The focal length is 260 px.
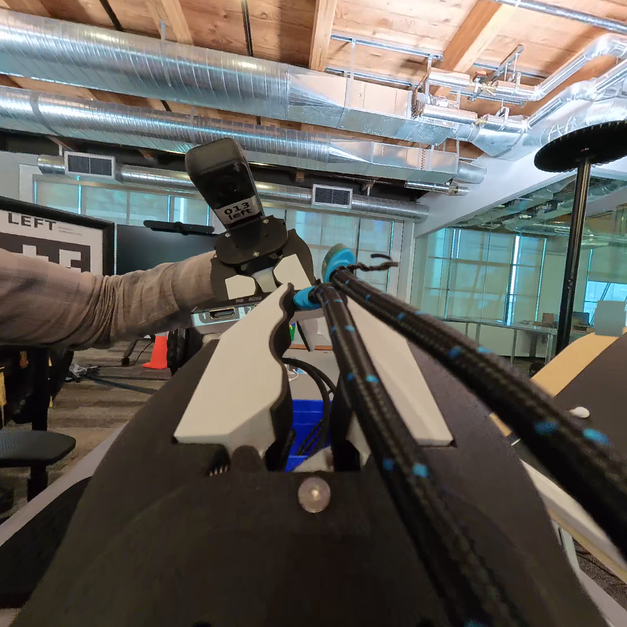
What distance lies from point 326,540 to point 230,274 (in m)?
0.228

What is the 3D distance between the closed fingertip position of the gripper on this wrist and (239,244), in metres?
0.136

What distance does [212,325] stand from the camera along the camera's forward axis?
15.4 centimetres

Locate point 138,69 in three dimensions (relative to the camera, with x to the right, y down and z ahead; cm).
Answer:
(-144.6, -201.8, 217.1)

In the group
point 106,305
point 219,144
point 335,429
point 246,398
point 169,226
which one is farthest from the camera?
point 169,226

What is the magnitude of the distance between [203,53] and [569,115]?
3154mm

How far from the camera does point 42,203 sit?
445.2 cm

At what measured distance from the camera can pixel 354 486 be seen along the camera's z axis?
51mm

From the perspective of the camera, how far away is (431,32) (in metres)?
2.312

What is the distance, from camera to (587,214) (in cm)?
339.2

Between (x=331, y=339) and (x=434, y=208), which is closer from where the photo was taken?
(x=331, y=339)

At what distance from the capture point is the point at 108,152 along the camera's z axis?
4059 mm

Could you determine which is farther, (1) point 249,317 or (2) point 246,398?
(1) point 249,317

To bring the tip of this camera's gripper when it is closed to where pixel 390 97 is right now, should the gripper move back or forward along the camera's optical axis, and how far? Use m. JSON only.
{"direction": "forward", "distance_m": 2.338}

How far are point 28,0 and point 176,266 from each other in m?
3.787

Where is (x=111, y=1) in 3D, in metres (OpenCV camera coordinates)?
(-1.726, -2.663, 2.247)

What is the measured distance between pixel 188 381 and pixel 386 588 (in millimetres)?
64

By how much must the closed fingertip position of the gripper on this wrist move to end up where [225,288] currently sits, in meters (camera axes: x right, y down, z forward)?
(-0.080, -0.008, 0.086)

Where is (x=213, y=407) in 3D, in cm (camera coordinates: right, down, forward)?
(-2.7, 2.5, 7.0)

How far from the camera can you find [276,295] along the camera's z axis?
0.393 feet

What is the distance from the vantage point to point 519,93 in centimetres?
236.9

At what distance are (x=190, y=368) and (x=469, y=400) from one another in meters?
0.082

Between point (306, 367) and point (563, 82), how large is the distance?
353.6cm

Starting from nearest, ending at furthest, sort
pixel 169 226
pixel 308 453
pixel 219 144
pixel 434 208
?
pixel 219 144 → pixel 308 453 → pixel 169 226 → pixel 434 208

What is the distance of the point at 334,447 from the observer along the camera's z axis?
4.81 inches

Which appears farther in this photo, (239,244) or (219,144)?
(239,244)

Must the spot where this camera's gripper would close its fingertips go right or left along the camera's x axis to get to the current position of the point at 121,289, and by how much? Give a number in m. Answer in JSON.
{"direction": "left", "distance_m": 0.283}
